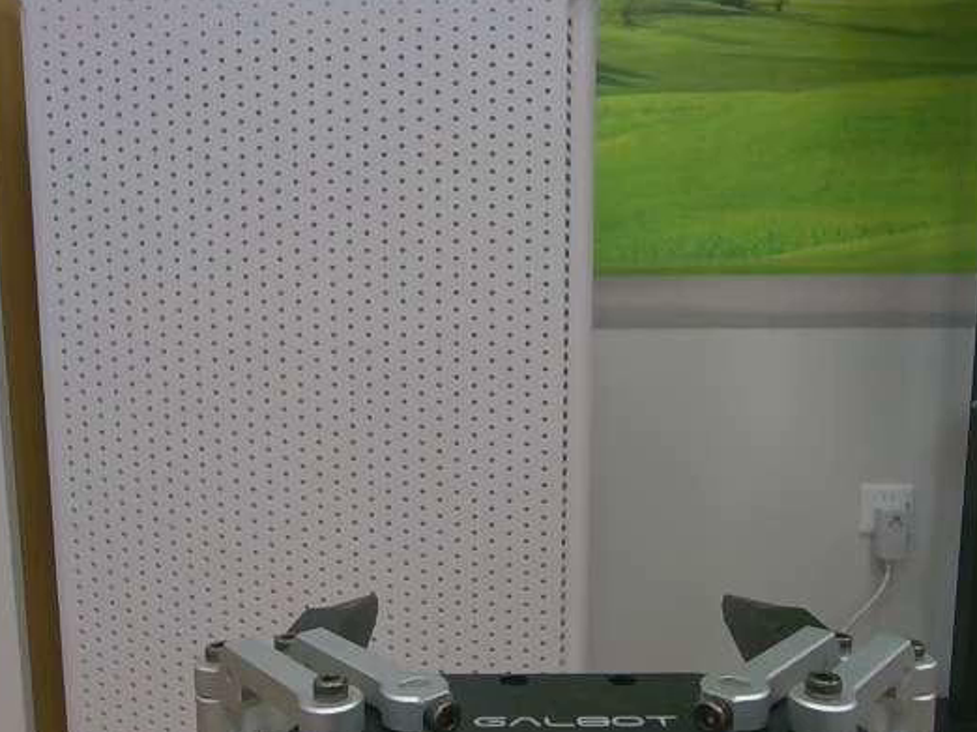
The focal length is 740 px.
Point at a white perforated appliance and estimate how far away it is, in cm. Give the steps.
Position in the image: (313, 188)
Endpoints: (49, 430), (586, 430)
Size in pixels = 586 - 49 = 537 px
Real size ≈ 54.5 cm
Distance from the camera = focal length * real size / size in pixels = 740 * 54.5 / 537 = 75.1 cm
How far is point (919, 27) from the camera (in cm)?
113.5
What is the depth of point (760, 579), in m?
1.256
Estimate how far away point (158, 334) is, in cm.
72.9
